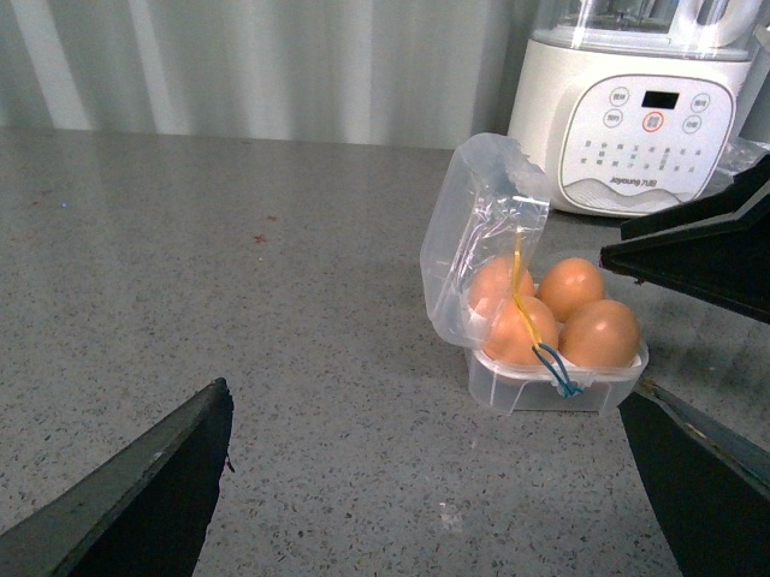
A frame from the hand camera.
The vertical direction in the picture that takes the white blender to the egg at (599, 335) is down.
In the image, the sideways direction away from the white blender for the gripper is left.
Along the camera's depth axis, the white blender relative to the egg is farther.
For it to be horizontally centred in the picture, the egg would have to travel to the left.
